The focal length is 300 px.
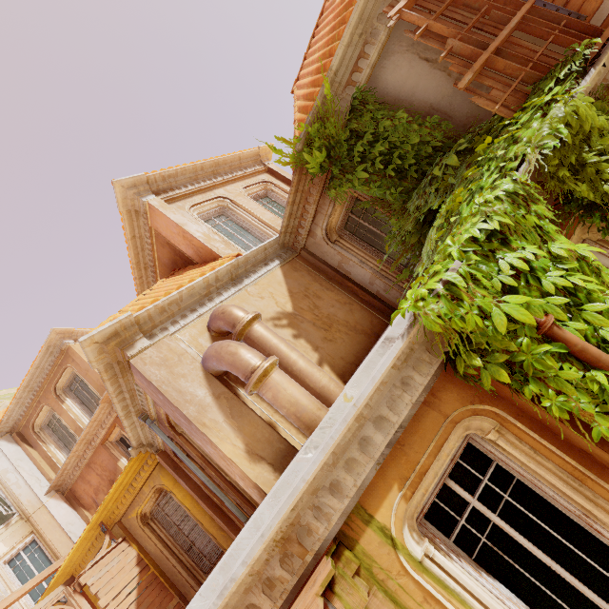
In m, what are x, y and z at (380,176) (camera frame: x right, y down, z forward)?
(1.56, -2.65, 6.29)

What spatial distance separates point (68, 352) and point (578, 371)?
1711 centimetres

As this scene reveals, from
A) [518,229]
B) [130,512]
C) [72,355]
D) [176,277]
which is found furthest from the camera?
[72,355]

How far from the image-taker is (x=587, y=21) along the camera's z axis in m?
4.57

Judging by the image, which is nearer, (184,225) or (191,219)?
(184,225)

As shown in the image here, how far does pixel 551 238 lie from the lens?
311 cm

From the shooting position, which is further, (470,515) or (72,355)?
(72,355)

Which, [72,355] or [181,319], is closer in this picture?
[181,319]

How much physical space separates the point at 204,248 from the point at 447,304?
21.7ft

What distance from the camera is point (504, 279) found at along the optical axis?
2855 millimetres

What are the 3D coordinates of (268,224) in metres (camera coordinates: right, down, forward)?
(-1.12, -2.53, 9.57)

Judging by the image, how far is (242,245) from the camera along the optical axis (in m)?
9.25

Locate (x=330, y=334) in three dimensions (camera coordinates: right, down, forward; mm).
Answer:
(616, 706, 7168)

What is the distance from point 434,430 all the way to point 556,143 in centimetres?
345

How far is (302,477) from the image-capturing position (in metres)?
2.50

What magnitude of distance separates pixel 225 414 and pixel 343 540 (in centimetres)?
287

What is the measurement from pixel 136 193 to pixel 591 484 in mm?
10326

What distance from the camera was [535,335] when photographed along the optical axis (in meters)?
2.80

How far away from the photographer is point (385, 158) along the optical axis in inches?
242

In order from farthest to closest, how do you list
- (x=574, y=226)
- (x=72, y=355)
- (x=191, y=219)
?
(x=72, y=355)
(x=191, y=219)
(x=574, y=226)

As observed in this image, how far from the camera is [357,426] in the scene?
2967 mm

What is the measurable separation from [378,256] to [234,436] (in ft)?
17.8

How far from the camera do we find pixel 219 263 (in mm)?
7035
